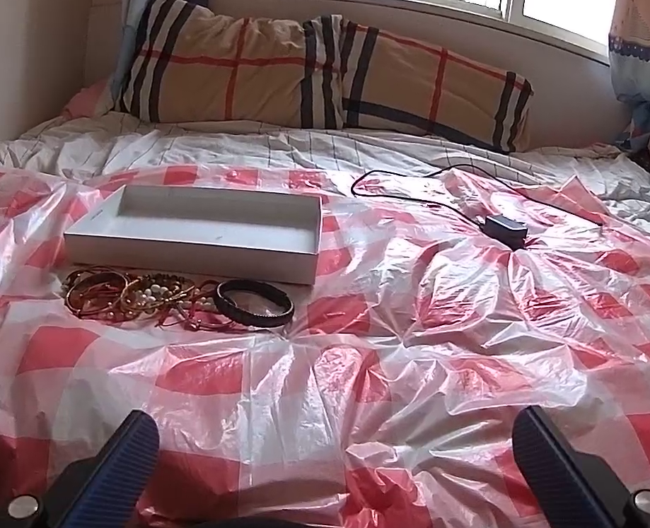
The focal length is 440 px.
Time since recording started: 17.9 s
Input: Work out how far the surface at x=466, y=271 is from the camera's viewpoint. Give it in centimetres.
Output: Approximately 47.7 centimeters.
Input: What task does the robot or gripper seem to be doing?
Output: Probably putting bracelets into a box
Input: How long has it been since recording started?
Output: It has been 17.9 seconds since recording started.
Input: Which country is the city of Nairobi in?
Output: Nairobi is in Kenya.
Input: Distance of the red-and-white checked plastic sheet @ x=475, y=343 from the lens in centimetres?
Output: Approximately 36.4 centimeters.
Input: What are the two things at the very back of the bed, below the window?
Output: They are two tan pillows with black, white and red stripes.
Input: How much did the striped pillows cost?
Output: I can't tell what the pillows cost from the photo.
